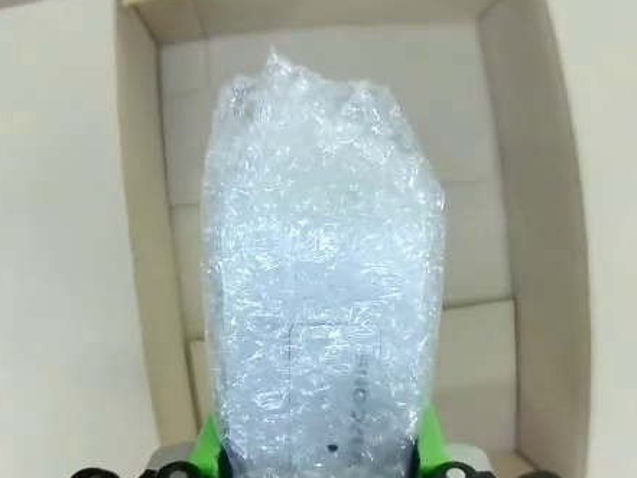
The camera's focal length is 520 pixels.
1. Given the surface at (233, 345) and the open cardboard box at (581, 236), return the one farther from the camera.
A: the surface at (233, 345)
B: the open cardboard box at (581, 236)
B: the open cardboard box at (581, 236)
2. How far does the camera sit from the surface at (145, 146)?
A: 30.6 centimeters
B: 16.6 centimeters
A: 30.6 centimeters
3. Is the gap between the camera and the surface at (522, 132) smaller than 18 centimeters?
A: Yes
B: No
B: No
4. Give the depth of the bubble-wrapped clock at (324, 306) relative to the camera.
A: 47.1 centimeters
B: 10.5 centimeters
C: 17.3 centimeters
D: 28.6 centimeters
B: 10.5 centimeters
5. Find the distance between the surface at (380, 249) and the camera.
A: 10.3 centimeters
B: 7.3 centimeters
A: 10.3 centimeters
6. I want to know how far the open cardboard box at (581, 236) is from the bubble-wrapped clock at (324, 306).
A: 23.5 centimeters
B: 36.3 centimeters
A: 23.5 centimeters
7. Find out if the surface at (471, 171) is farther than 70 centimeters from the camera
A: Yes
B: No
B: No
